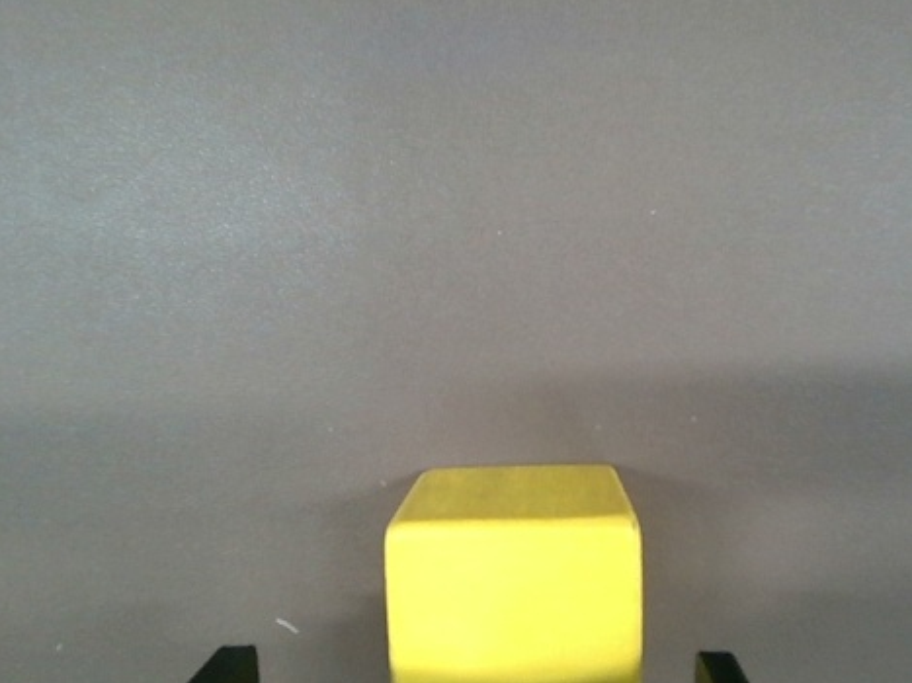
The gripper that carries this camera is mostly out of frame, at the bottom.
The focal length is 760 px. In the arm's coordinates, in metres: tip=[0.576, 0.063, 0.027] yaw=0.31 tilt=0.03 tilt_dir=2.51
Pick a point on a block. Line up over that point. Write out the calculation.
Block: at (514, 609)
Spot straight below the gripper: (484, 672)
Offset right in the picture ≈ 0.007 m
Offset up in the picture ≈ 0.022 m
Picture right, in the arm's axes = (cos(yaw), sin(yaw)) = (cos(0.31), sin(0.31)) = (0.952, 0.305)
Picture up, in the arm's axes = (-sin(yaw), cos(yaw)) = (-0.305, 0.952)
Move = offset right × picture right + offset up × picture up = 0.007 × (0.952, 0.305) + 0.022 × (-0.305, 0.952) = (0.000, 0.023) m
New position = tip + move = (0.576, 0.063) + (0.000, 0.023) = (0.576, 0.086) m
Distance to move = √(0.000² + 0.023²) = 0.023 m
Lined up before the move (within 0.02 m)? 0.023 ≥ 0.02, so no
